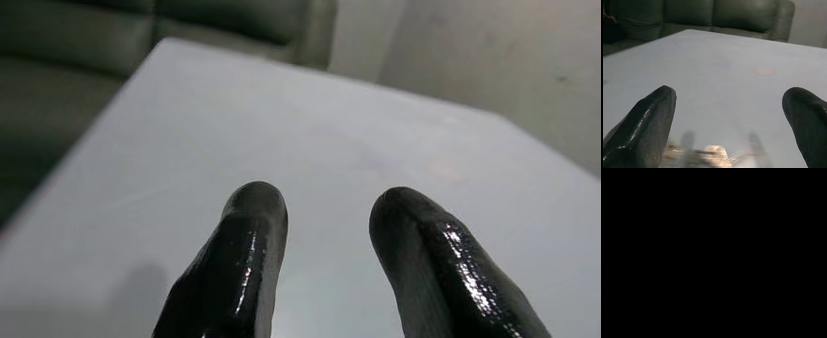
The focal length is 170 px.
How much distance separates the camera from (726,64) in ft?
1.473

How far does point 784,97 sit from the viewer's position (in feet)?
0.332

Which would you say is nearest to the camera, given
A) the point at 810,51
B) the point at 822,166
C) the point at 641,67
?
the point at 822,166

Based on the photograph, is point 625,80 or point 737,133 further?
point 625,80

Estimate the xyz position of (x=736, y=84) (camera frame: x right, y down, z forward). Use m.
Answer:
(0.044, 0.001, 0.357)

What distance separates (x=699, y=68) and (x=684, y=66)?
0.037 meters

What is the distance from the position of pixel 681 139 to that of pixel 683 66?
238mm

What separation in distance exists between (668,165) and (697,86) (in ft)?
0.584

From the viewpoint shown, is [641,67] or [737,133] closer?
[737,133]

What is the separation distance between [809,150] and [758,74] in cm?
34.5

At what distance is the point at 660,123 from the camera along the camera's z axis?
76 mm

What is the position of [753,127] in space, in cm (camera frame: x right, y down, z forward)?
(5.4, 6.1, 24.0)

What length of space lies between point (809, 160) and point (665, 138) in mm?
69

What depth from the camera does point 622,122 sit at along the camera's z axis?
0.063m

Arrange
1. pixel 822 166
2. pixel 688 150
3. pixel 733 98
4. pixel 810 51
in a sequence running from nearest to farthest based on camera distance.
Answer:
1. pixel 822 166
2. pixel 688 150
3. pixel 733 98
4. pixel 810 51

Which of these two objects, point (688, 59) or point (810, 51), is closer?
point (688, 59)

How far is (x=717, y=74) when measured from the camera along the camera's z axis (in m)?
0.393

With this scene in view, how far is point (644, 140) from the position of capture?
0.203ft

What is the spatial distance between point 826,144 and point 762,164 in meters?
0.136

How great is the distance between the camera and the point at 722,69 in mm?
420

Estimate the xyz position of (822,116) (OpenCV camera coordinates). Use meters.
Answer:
(0.044, 0.013, 0.069)

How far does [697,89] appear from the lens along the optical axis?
12.70 inches

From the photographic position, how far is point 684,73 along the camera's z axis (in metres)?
0.379
